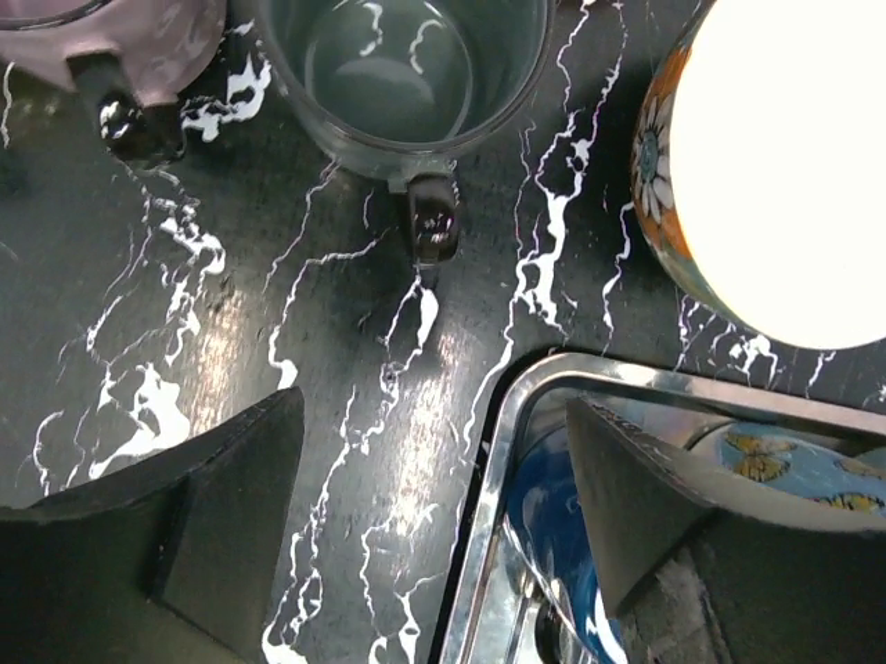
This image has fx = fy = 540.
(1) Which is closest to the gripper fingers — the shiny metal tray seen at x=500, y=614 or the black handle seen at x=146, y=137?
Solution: the black handle
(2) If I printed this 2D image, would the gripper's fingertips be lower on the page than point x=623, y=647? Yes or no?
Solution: no
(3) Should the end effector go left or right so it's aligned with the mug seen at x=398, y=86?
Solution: left
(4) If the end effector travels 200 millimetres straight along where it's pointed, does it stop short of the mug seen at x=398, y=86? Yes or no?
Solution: no
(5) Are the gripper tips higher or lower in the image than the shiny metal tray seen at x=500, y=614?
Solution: higher
